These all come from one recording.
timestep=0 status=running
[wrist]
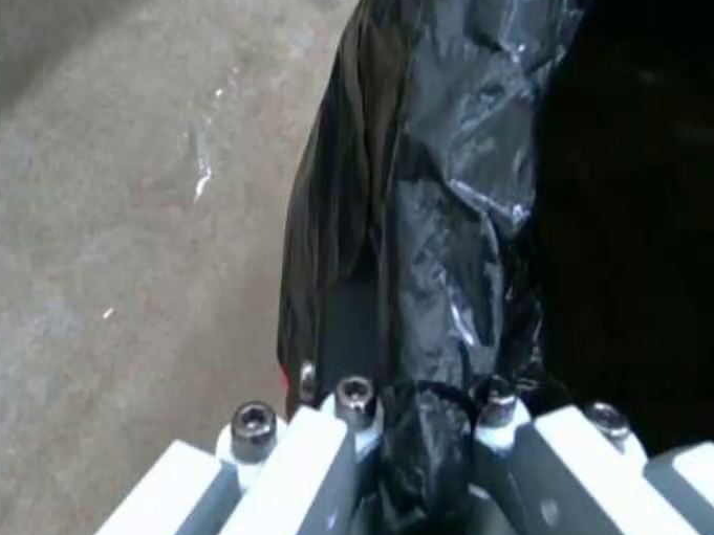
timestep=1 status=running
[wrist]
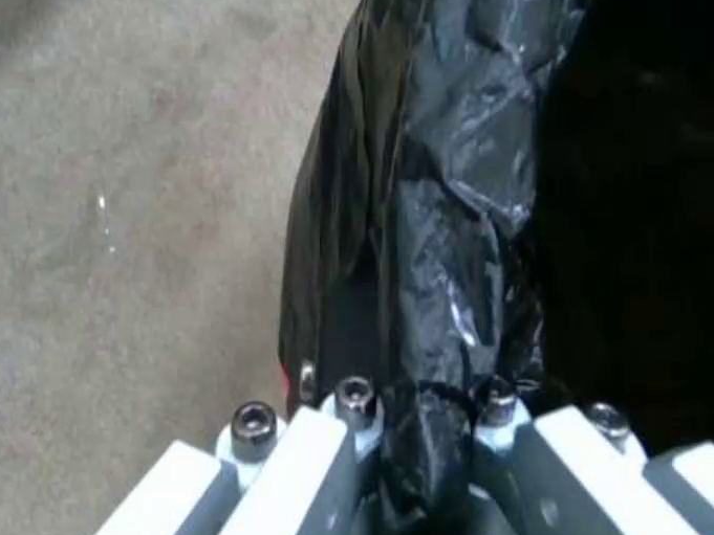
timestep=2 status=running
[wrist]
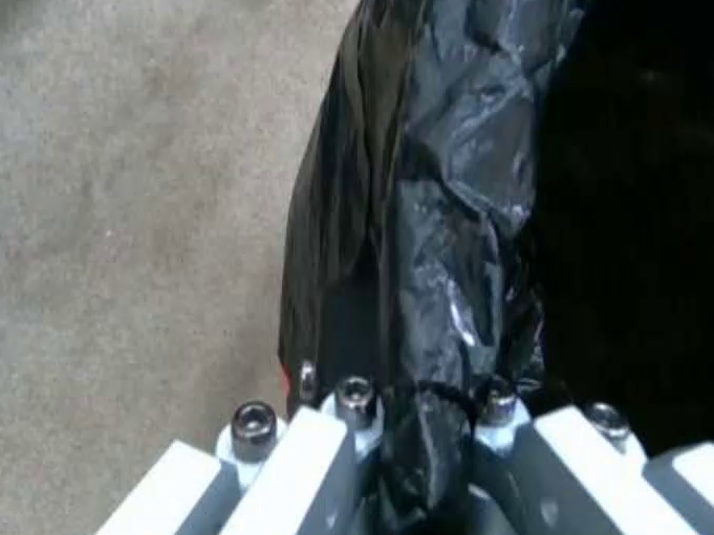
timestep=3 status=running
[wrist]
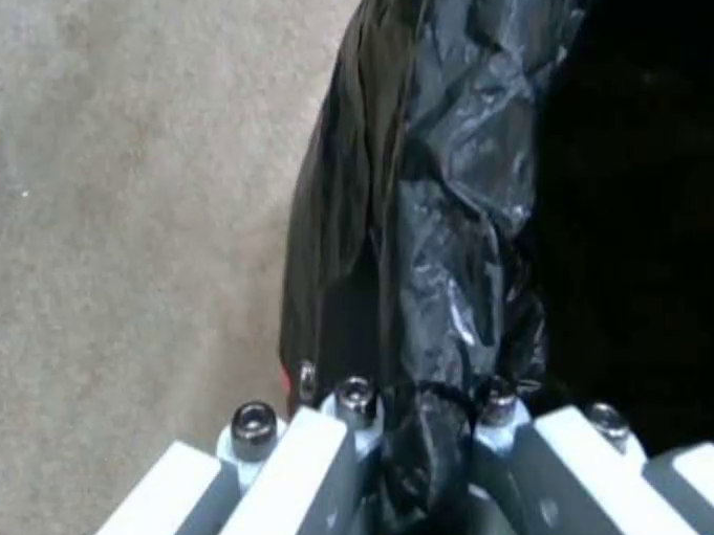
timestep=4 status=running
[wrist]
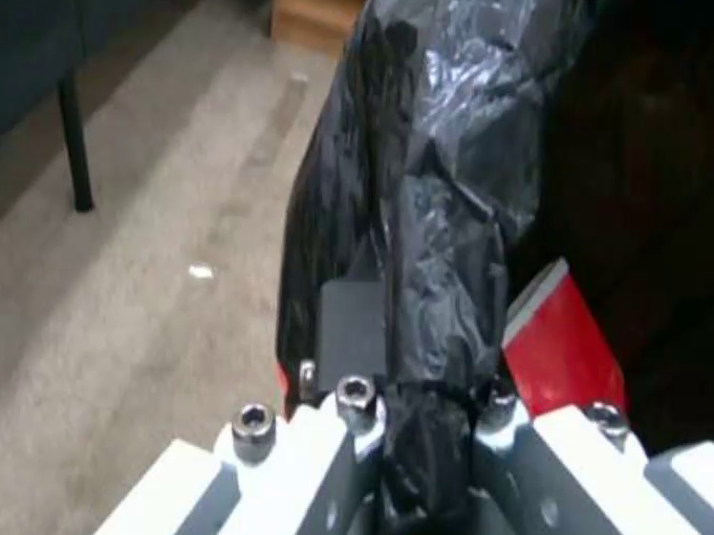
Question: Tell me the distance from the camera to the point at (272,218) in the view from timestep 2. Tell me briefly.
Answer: Depth: 0.500 m.

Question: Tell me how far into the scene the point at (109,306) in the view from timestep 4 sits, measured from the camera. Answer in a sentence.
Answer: Its depth is about 0.648 m.

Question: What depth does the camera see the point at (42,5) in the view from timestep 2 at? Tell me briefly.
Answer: Roughly 0.463 m from the viewpoint.

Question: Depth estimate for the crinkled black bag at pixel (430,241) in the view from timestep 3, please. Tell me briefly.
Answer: Somewhere near 0.101 m.

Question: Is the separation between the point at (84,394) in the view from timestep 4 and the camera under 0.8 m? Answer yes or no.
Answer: Yes.

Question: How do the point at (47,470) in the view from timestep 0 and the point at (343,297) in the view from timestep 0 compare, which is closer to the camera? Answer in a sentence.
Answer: That would be the point at (343,297) in the view from timestep 0.

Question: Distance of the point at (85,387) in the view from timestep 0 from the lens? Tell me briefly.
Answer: About 0.426 m.

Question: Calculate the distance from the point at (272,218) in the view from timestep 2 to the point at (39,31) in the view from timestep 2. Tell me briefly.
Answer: roughly 0.246 m

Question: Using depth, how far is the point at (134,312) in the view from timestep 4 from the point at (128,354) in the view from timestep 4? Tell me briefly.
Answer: Roughly 0.055 m.

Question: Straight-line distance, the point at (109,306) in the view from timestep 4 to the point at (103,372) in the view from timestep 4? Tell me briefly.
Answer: Approximately 0.082 m.

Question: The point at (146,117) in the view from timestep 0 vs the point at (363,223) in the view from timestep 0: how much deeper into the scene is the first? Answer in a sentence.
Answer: It's 0.384 m deeper.

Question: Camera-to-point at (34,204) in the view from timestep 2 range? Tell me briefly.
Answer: 0.418 m.

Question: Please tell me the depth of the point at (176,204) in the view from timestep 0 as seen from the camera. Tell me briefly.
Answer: 0.501 m from the camera.

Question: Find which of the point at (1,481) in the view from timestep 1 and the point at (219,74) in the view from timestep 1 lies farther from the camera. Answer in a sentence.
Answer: The point at (219,74) in the view from timestep 1 is more distant.

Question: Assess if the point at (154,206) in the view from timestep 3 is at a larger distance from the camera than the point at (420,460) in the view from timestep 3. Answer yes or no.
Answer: Yes.

